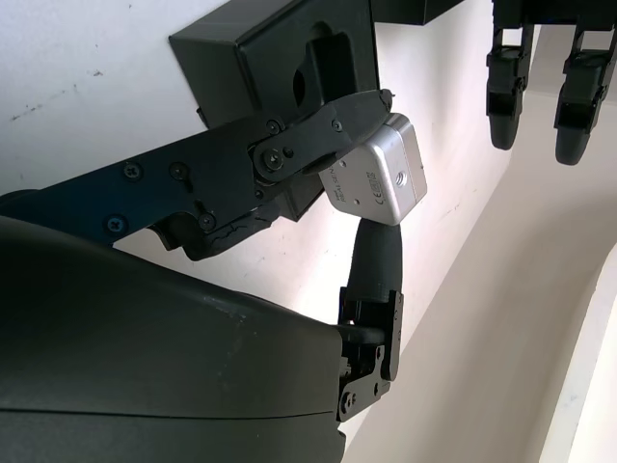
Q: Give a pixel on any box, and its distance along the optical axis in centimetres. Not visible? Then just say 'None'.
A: 261,58, 13.6 cm
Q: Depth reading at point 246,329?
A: That's 7.1 cm.
